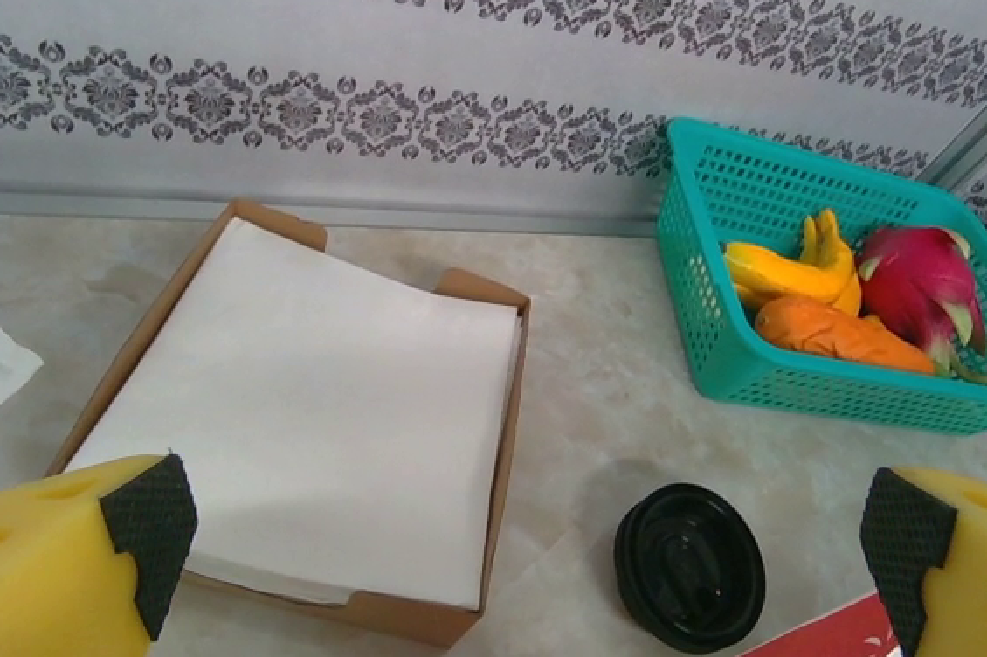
Looking through the gripper camera, what's the vertical distance between the gripper's aim line and the black lid near (692, 584) in centimetres? Number only. Use signs: + is down.
28.6
Sideways adjustment for the black lid near (692, 584) in centimetres? Number only. Count right as positive.
9.8
how far in front of the tool tip is the napkin box near (439, 624), along the approach
(in centimetres) Number only.
15.0
In the picture from the camera on the wrist, what's the up/down difference between the napkin box near (439, 624) and the gripper's direction line in centimetres? Number only. Positive means down.
24.2
